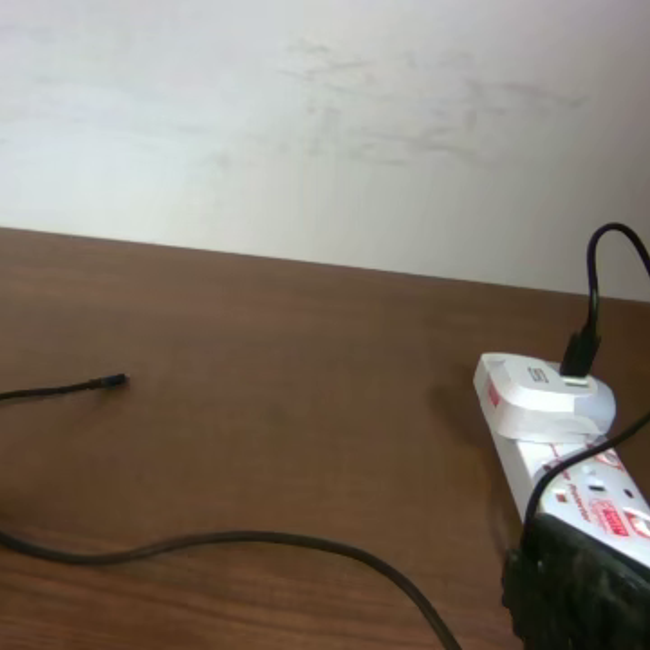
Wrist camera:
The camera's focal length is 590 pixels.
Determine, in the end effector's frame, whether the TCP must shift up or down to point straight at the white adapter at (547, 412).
down

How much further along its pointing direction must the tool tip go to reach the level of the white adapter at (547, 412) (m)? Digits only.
0.213

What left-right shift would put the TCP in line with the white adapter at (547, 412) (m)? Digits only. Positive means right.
+0.175

